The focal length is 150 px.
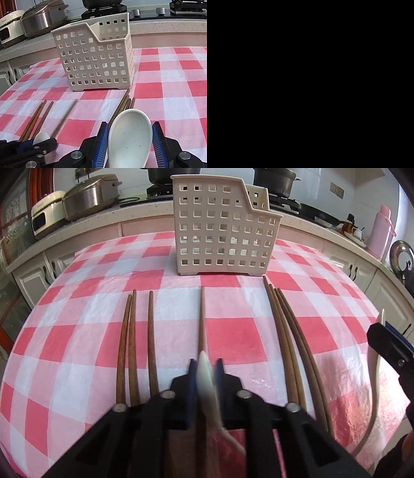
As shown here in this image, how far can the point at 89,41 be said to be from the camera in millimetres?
278

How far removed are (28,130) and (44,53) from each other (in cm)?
46.5

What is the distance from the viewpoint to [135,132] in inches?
4.69

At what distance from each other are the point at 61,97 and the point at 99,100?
101mm

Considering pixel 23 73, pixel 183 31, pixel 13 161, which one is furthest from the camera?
pixel 23 73

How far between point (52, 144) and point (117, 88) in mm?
177

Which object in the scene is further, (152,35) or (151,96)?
(152,35)

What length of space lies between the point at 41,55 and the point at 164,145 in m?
0.687

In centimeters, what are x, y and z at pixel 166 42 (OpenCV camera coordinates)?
(21.6, -14.9, 48.9)

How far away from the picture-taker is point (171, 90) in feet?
0.905

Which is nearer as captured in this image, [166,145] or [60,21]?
[166,145]

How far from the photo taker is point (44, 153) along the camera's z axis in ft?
0.552

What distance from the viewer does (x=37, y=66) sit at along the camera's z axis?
2.104 feet

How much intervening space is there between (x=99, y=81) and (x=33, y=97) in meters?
0.198

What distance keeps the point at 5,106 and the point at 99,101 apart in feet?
0.977

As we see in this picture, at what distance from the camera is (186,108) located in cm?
22.2

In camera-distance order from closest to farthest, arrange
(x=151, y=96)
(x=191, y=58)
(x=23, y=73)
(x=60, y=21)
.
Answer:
(x=151, y=96), (x=191, y=58), (x=23, y=73), (x=60, y=21)

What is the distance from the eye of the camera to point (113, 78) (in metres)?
0.308

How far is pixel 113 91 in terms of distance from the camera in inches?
12.48

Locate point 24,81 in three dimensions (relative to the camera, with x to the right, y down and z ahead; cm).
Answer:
(-29.6, -1.3, 51.4)

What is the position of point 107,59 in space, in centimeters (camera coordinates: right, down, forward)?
(0.6, -4.7, 28.8)

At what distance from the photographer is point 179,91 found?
26.8 centimetres

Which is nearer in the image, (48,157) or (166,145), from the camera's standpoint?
(166,145)
